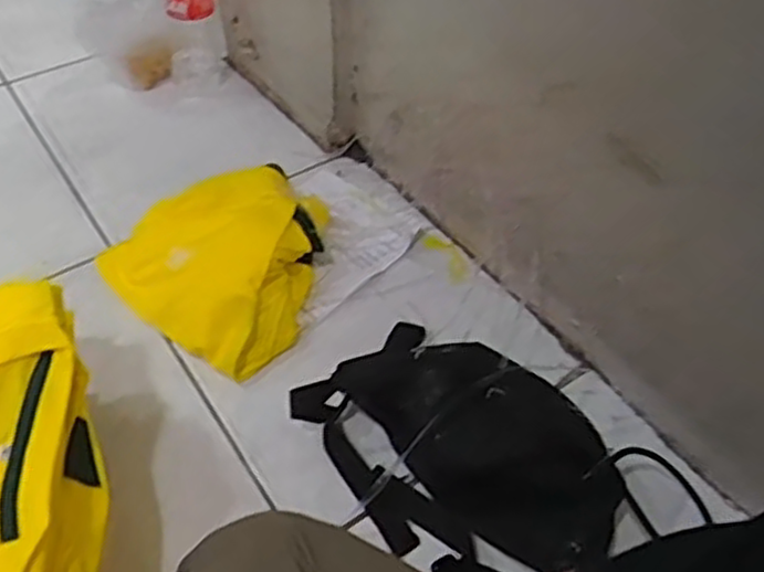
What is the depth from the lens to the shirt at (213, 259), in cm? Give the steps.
Opposite edges: (173, 342), (318, 198)
True size across the line of sight: about 20.8 cm
Size in the image = sqrt((318 - 173)^2 + (342 - 198)^2) = 204 px
Focal length: about 770 px
Depth = focal length * true size / size in the image = 770 * 20.8 / 204 = 78.5 cm
